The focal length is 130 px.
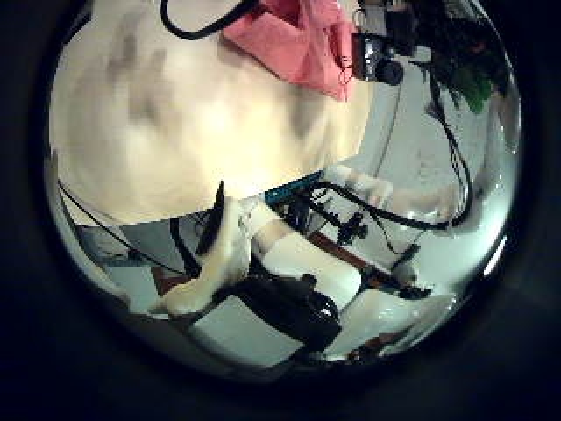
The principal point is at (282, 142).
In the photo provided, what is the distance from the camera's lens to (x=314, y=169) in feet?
1.47

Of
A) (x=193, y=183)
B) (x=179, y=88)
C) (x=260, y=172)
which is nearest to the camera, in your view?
(x=179, y=88)

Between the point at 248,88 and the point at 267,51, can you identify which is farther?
the point at 248,88

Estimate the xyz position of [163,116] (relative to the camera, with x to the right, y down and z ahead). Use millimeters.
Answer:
(-151, -32, 130)

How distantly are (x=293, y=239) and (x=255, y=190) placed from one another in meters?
0.13

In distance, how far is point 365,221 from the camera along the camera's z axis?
1.14 m

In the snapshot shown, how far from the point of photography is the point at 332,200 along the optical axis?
137.7 centimetres

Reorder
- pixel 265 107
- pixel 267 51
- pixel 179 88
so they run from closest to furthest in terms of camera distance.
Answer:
pixel 179 88 → pixel 267 51 → pixel 265 107

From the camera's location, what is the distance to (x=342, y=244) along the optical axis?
29.6cm

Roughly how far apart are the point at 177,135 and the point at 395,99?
144.9 cm

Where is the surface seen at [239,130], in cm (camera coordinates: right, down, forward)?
(-7.2, -1.9, 21.5)

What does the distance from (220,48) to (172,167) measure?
0.18 m

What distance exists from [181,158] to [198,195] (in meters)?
0.07

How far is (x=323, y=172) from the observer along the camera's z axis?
0.59 m

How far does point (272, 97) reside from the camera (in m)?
0.24

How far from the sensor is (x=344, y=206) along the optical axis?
1295 millimetres

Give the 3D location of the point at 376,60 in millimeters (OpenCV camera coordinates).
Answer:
(116, -101, 125)

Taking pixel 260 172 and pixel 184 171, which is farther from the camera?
pixel 260 172

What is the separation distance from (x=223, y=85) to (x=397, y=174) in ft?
4.77

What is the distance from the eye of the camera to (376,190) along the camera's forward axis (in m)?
0.44

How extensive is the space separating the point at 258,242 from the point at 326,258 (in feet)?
0.40

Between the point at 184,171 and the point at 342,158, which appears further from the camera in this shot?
the point at 342,158

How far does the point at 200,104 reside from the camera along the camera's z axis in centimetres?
16.0
